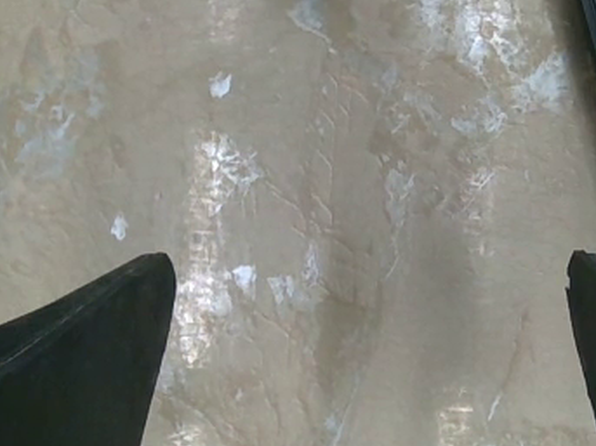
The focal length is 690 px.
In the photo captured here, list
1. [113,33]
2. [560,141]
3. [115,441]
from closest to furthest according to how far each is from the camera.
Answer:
[115,441]
[560,141]
[113,33]

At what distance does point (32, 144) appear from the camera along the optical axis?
0.944 ft

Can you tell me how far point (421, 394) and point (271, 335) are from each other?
64 mm

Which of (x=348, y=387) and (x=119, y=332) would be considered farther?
(x=348, y=387)

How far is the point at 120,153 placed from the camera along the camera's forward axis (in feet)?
0.931

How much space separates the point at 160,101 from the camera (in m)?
0.282

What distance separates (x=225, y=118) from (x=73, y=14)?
76mm

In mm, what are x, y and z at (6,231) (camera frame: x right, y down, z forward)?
(-117, 3, 289)

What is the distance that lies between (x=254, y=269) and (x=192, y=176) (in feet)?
0.149

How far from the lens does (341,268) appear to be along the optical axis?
0.274 m

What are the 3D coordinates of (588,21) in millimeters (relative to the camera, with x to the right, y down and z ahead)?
(109, -76, 243)

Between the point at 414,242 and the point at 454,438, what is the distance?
0.079 meters

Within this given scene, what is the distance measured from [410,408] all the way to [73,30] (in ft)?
0.671

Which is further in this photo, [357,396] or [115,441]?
[357,396]

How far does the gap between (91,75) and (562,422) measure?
235mm

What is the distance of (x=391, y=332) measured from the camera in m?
0.272

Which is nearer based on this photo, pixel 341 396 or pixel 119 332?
pixel 119 332

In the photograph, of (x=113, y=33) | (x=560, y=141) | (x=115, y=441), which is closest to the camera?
(x=115, y=441)

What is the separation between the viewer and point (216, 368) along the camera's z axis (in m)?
0.280

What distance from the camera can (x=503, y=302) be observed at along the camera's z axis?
0.267 meters

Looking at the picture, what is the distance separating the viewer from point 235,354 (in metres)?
0.279

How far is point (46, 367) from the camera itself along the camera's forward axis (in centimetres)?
9.9

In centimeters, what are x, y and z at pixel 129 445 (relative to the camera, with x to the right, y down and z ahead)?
(-3.0, 4.0, 13.0)
